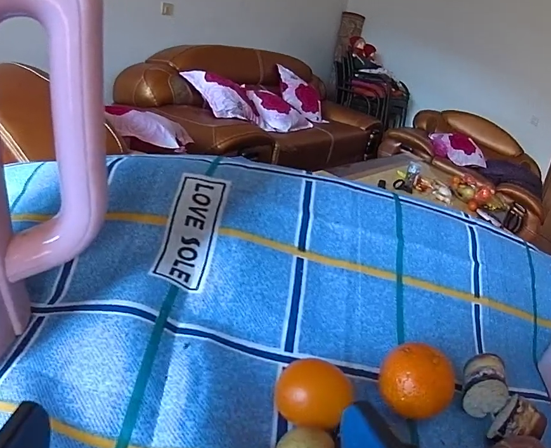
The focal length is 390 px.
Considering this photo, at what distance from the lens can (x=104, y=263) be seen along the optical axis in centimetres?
23.7

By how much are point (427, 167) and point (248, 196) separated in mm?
2177

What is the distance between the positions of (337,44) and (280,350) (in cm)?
444.8

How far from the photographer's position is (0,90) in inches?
30.36

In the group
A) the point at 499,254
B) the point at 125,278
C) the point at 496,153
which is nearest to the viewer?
the point at 125,278

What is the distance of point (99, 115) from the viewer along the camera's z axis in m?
0.156

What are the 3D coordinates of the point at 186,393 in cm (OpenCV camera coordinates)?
(-4.1, 8.1, 17.0)

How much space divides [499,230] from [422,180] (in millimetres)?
1664

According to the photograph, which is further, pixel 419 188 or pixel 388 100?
pixel 388 100

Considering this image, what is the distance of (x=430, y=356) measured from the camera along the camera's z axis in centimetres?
19.7

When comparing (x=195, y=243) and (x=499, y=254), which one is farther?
(x=499, y=254)

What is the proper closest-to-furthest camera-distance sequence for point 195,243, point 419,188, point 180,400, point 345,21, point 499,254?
point 180,400 → point 195,243 → point 499,254 → point 419,188 → point 345,21

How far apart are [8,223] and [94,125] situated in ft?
0.242

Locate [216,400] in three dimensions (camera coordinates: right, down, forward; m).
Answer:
(-0.027, 0.084, 0.171)

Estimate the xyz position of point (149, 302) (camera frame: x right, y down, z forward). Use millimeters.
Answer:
(-72, 45, 212)

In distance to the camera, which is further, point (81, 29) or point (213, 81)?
point (213, 81)

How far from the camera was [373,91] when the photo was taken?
3.584 metres

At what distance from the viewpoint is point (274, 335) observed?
0.744 ft

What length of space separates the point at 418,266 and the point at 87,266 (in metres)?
0.244

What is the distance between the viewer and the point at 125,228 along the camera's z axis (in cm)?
25.4

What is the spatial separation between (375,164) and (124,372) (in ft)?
6.221

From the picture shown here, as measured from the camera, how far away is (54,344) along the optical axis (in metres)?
0.180

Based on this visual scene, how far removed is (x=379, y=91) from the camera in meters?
3.558
